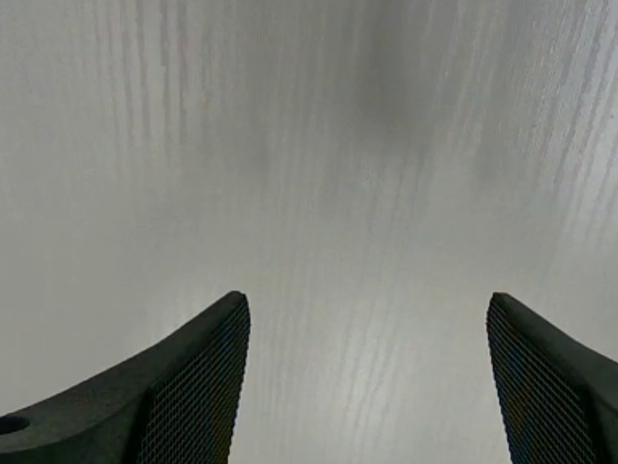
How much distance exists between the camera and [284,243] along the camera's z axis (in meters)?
0.191

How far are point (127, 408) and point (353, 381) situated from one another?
5.58 inches

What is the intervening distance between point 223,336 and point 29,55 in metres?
0.095

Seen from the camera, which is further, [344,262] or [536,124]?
[344,262]

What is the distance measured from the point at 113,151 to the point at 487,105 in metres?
0.103

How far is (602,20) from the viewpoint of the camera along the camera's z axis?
0.476ft

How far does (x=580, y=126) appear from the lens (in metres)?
0.159

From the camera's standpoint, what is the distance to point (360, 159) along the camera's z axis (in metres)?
0.173

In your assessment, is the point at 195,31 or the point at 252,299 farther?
the point at 252,299

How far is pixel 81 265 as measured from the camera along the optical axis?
20.5 cm

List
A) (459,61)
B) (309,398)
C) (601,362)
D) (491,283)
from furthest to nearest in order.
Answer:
(309,398), (491,283), (459,61), (601,362)

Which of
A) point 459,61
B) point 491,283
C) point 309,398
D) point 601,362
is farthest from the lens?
point 309,398

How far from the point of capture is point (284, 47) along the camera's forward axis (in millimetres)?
160

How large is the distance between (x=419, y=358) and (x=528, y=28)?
0.112 meters

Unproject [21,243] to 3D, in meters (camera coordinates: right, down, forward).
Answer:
(-0.088, 0.004, 0.204)

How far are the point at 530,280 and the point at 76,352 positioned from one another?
0.509 ft

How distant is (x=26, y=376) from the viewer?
0.236 metres

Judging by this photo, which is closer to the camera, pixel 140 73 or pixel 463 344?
pixel 140 73

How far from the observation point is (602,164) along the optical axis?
16.4 cm

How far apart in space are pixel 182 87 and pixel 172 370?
9.1 centimetres

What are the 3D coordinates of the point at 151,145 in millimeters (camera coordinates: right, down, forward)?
(-43, -24, 179)

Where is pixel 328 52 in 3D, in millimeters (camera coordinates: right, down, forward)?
(5, -45, 159)

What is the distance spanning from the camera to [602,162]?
0.538 feet
